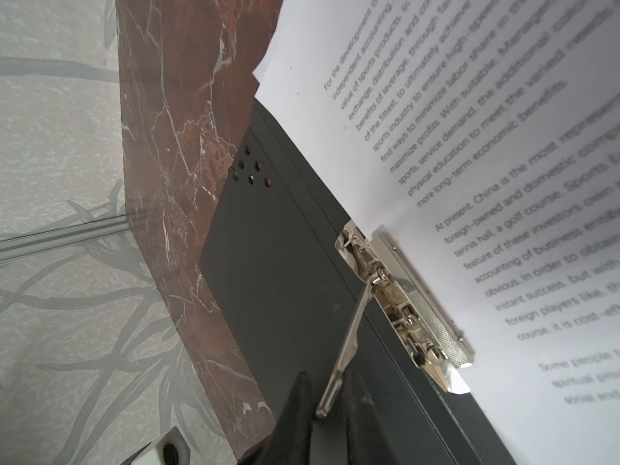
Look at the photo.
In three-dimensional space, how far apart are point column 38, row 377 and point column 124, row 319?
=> Point column 38, row 377 and point column 124, row 319 are 15.5 cm apart.
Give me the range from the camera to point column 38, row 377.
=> From the viewpoint of this photo, point column 38, row 377 is 53.3 cm away.
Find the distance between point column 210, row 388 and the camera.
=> Measured from the camera, point column 210, row 388 is 52.5 cm away.
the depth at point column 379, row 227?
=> Measured from the camera, point column 379, row 227 is 13.6 cm away.
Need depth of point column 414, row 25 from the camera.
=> The z-distance from the camera to point column 414, row 25 is 9.9 cm.
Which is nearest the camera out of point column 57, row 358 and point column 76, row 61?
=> Between point column 76, row 61 and point column 57, row 358, the nearer to the camera turns out to be point column 76, row 61.
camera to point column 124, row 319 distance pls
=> Relative to the camera, point column 124, row 319 sits at a depth of 63.7 cm.
